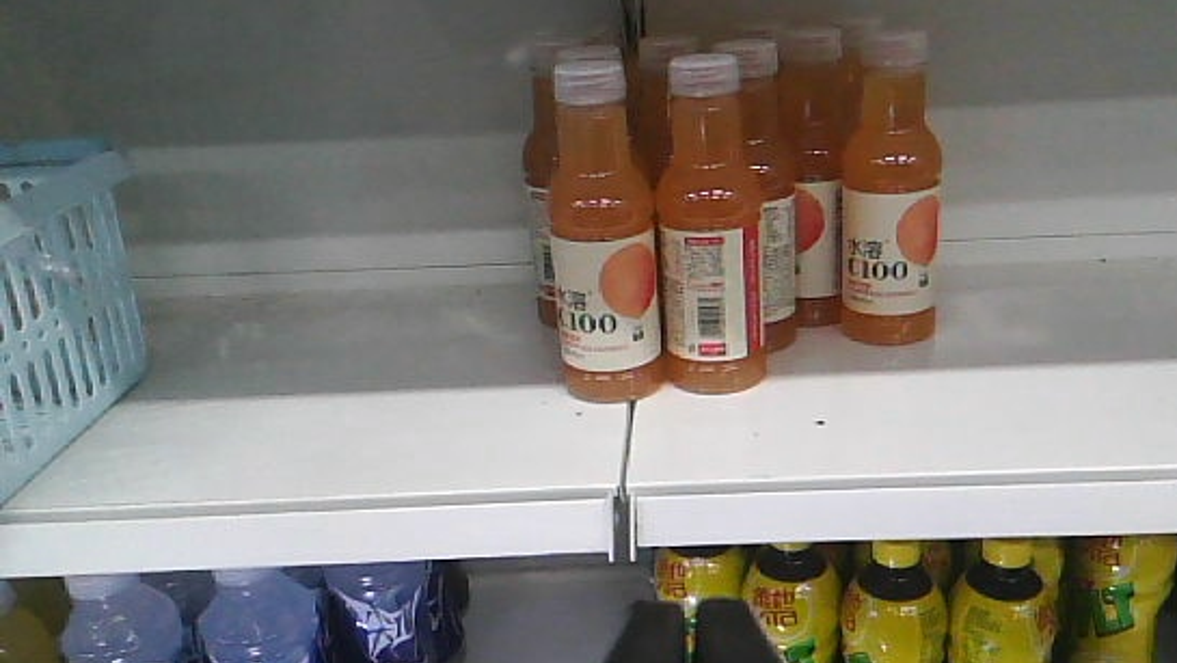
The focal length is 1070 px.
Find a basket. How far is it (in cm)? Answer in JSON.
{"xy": [70, 316], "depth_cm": 62.6}
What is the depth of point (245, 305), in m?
0.846
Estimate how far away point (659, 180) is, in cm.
63.6
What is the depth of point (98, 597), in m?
0.668
